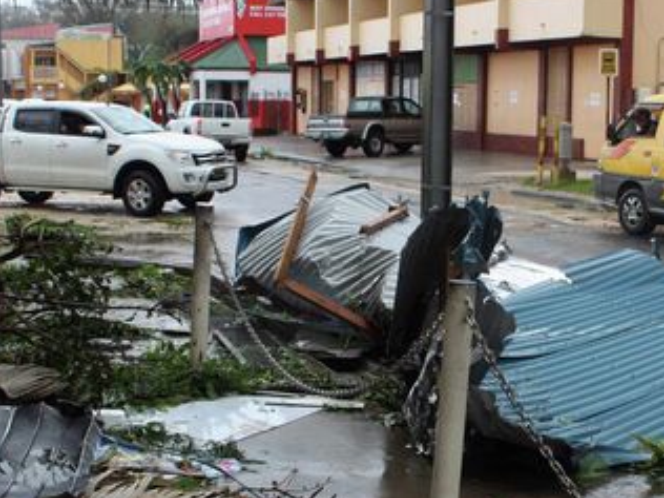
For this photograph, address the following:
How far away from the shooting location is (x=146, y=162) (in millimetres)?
20223

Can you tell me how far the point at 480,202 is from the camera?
300 inches

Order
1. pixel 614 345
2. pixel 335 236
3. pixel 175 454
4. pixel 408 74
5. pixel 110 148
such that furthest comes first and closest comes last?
1. pixel 408 74
2. pixel 110 148
3. pixel 335 236
4. pixel 614 345
5. pixel 175 454

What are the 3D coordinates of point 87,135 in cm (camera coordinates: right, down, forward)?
(-392, -182, 2058)

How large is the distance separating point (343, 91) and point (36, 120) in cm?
3235

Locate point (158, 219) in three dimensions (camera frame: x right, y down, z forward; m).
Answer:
(-2.66, -0.46, 19.69)

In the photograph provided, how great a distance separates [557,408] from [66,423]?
271 centimetres

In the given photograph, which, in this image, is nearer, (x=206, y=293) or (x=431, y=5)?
(x=206, y=293)

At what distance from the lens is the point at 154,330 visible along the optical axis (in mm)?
9441

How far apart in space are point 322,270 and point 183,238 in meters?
7.95

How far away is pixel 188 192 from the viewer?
2027 centimetres

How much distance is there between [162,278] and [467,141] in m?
30.1

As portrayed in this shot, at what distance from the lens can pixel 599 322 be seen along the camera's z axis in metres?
8.20

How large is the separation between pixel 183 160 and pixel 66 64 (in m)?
60.9

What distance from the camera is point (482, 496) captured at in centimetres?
615

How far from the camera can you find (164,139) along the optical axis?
20.5m

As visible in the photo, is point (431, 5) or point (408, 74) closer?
point (431, 5)

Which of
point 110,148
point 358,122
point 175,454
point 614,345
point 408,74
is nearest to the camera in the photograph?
point 175,454

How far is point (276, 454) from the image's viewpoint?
672 centimetres

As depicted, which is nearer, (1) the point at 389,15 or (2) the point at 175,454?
(2) the point at 175,454

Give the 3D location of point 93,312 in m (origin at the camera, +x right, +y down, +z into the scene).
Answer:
(-1.32, 0.35, 7.10)

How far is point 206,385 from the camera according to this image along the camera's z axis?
781 centimetres

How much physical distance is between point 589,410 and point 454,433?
2.65 meters
